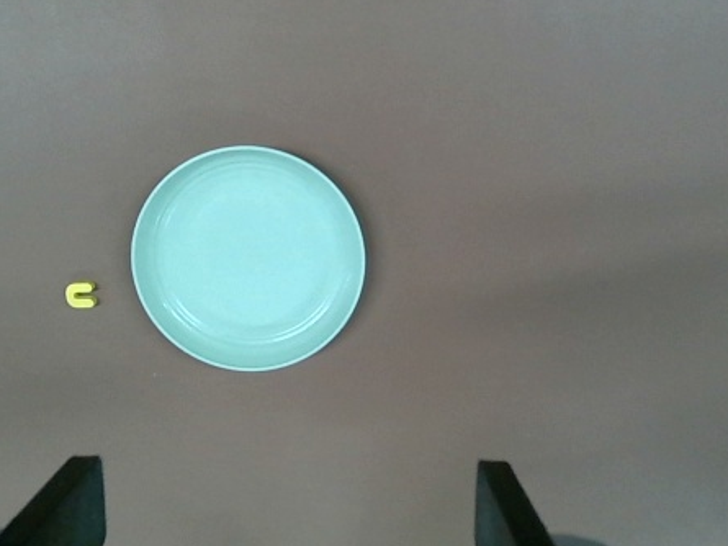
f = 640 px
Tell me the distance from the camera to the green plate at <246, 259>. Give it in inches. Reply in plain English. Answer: By my estimate, the green plate at <246, 259> is 21.9 in from the camera.
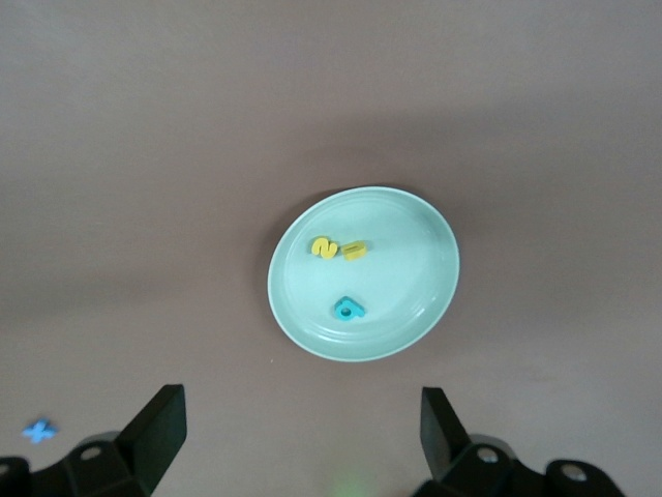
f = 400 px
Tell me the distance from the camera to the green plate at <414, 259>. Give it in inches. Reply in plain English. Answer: By my estimate, the green plate at <414, 259> is 16.9 in from the camera.
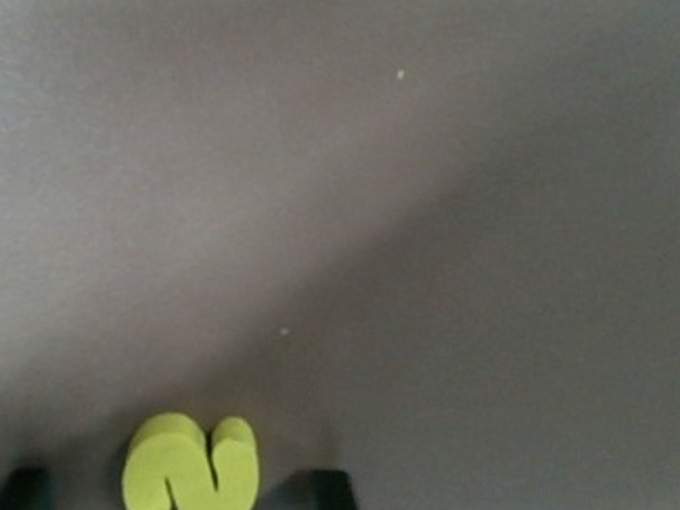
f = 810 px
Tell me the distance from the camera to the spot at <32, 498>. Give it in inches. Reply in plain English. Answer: By my estimate, the spot at <32, 498> is 5.6 in from the camera.
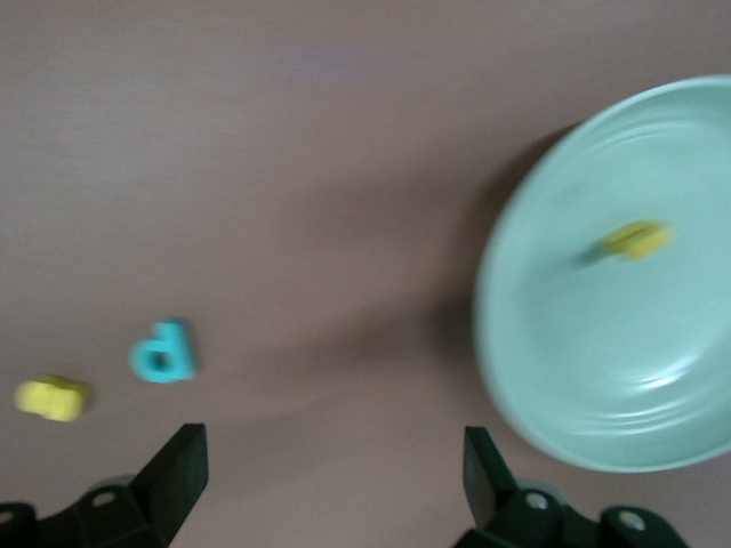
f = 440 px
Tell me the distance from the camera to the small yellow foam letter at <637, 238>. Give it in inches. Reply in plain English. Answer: By my estimate, the small yellow foam letter at <637, 238> is 8.3 in from the camera.
